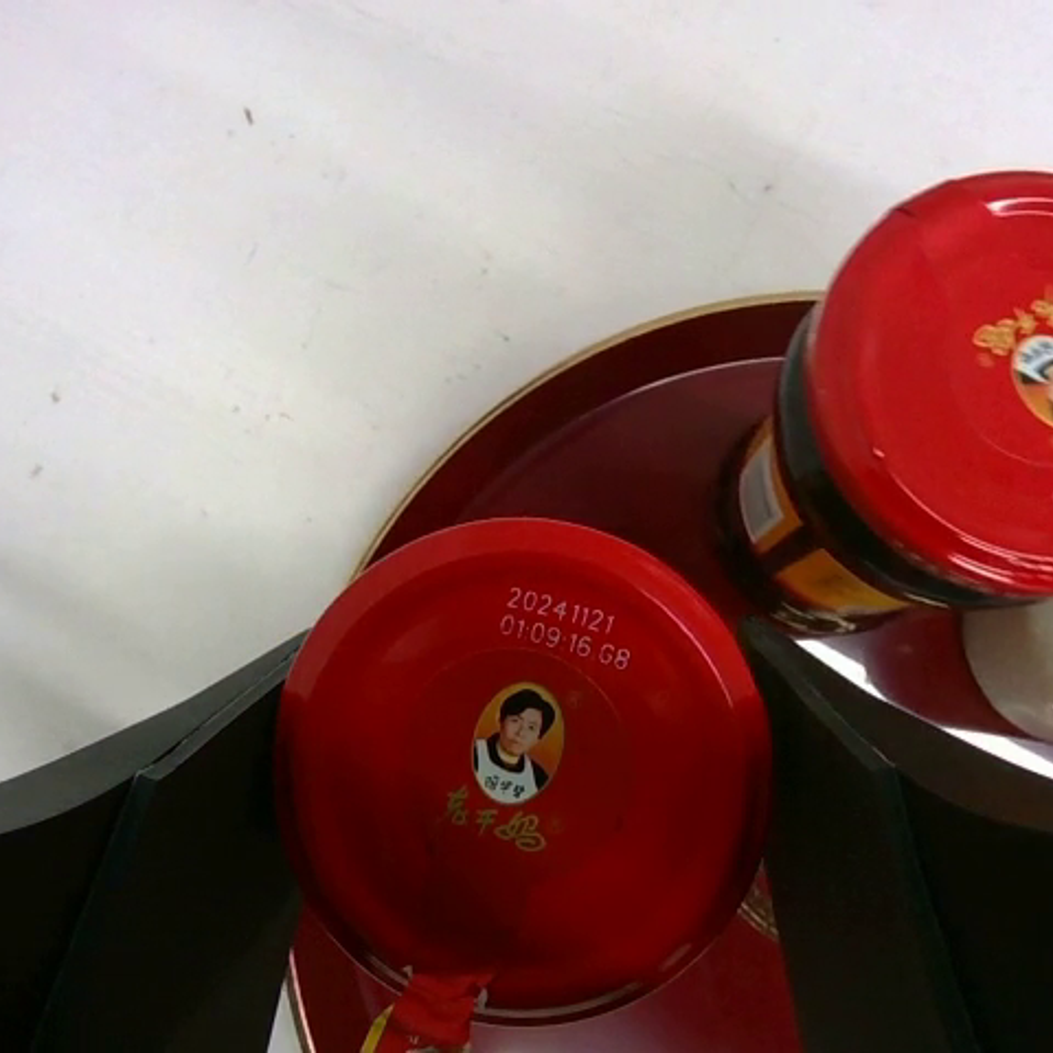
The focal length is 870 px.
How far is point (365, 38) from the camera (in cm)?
29.6
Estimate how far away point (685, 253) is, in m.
0.279
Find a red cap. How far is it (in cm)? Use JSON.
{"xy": [1032, 382], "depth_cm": 12.7}
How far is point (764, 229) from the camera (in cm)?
28.0
